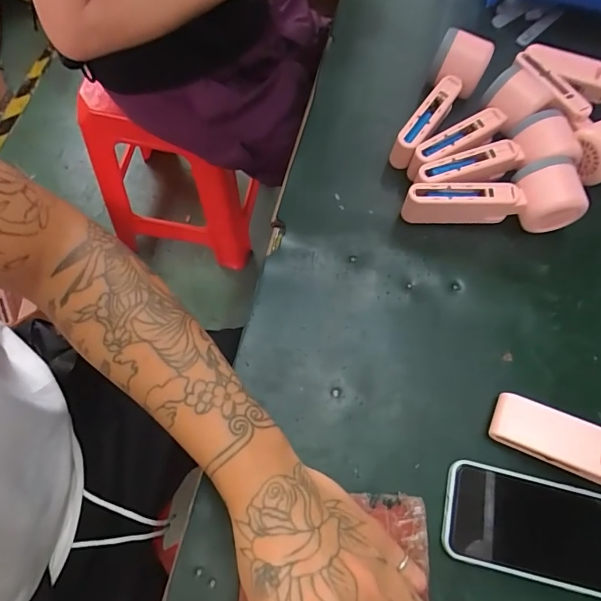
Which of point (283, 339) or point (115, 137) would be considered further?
point (115, 137)

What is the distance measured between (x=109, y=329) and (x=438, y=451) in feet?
0.93

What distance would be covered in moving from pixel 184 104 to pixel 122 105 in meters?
0.12

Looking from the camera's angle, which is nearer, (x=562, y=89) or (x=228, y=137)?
(x=562, y=89)

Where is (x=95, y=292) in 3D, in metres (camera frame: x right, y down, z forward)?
(-0.147, -0.006, 0.317)

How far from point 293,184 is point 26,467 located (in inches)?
13.58

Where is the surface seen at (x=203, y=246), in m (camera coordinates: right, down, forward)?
(-0.245, -0.137, 1.119)

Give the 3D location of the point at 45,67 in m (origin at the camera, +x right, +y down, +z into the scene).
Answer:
(-0.761, -0.696, 1.325)

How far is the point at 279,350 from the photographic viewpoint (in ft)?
1.34

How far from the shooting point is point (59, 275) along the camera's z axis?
319 millimetres

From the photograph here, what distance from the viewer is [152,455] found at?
19.27 inches

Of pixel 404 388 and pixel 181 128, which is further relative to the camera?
pixel 181 128

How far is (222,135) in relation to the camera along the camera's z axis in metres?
0.75

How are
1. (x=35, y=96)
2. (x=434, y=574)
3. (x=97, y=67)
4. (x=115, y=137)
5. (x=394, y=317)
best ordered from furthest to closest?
(x=35, y=96)
(x=115, y=137)
(x=97, y=67)
(x=394, y=317)
(x=434, y=574)

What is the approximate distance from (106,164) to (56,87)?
0.63 m

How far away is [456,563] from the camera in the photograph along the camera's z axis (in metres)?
0.35

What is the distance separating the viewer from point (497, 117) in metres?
0.44

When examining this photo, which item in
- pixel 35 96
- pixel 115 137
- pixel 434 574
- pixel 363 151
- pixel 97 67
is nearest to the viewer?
pixel 434 574

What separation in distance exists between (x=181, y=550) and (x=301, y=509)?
0.423 feet

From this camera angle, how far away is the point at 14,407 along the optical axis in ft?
1.09

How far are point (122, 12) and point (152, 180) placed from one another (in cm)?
82.6

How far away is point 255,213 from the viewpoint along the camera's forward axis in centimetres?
109.0

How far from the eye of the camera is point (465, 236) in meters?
0.45
